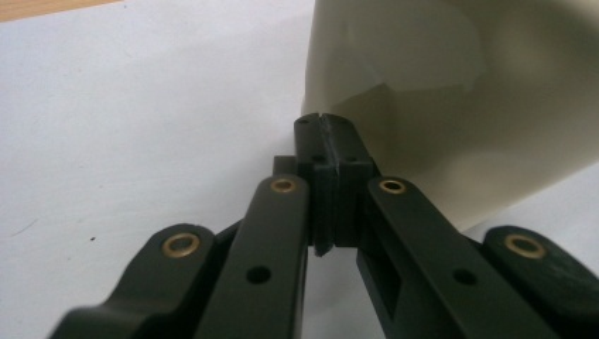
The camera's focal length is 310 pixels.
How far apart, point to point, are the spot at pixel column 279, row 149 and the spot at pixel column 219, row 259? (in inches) around 3.4 inches
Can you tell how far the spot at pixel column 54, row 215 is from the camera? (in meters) around 0.124 meters
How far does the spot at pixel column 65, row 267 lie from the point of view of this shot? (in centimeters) around 11.5 centimeters
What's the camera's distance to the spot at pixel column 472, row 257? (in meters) around 0.059 meters
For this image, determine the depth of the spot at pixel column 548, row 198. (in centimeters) around 14.9 centimeters
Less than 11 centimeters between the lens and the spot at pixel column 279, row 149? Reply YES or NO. NO
